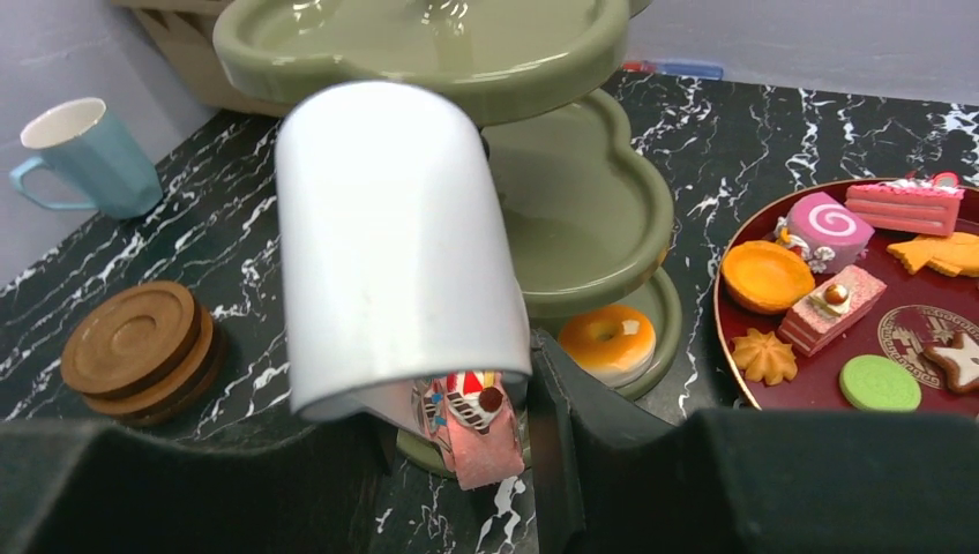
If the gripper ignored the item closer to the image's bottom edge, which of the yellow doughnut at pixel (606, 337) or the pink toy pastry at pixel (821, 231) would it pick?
the pink toy pastry

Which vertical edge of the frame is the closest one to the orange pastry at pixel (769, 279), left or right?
right

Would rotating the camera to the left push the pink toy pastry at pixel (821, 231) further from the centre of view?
yes

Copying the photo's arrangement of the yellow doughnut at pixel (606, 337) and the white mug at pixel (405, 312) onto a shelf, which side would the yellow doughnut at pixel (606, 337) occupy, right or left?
right

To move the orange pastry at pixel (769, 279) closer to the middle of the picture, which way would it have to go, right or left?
left

